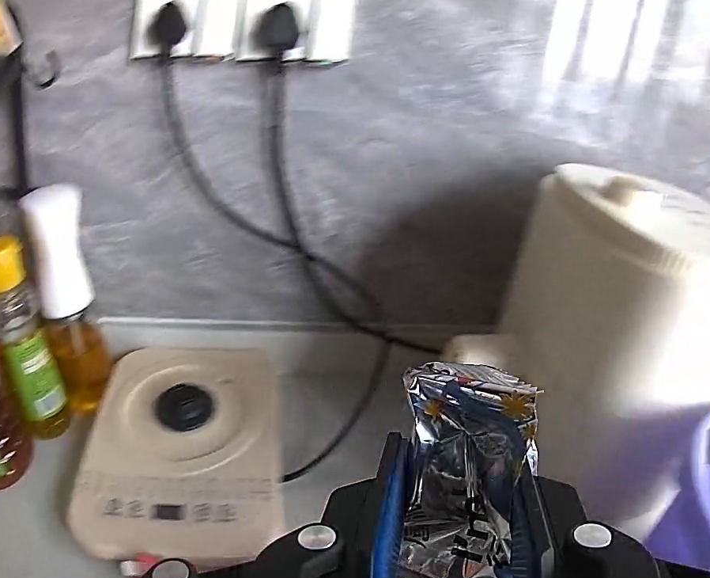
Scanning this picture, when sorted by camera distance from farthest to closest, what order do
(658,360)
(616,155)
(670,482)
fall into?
(616,155)
(670,482)
(658,360)

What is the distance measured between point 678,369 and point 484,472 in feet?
0.75

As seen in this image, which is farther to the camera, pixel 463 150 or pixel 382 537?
pixel 463 150

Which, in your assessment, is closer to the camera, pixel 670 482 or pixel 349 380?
pixel 670 482

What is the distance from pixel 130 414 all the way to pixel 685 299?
17.03 inches

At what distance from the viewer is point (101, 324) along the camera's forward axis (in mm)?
460

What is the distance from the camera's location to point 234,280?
0.46 m

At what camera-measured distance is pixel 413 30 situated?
0.36 metres

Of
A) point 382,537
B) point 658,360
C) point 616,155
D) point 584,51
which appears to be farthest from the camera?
point 616,155

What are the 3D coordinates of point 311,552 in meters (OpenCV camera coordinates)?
(-0.009, 0.044, 0.074)

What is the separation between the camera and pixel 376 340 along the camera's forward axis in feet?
1.61

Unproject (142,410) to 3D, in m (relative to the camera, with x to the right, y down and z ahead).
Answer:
(-0.193, 0.102, 0.397)

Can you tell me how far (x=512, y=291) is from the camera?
389 millimetres

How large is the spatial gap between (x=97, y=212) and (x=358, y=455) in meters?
0.33

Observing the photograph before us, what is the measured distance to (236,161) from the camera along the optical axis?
1.315 ft

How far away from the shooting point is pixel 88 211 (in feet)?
1.33

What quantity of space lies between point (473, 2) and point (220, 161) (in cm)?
24.8

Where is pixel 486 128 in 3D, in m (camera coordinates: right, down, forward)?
(0.111, -0.143, 0.402)

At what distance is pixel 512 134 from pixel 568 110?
60mm

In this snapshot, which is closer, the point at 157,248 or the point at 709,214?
the point at 709,214

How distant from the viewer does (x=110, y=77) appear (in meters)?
0.35

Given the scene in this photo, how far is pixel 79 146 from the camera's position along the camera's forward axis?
373 millimetres

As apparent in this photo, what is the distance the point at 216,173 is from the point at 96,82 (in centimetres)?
14.2
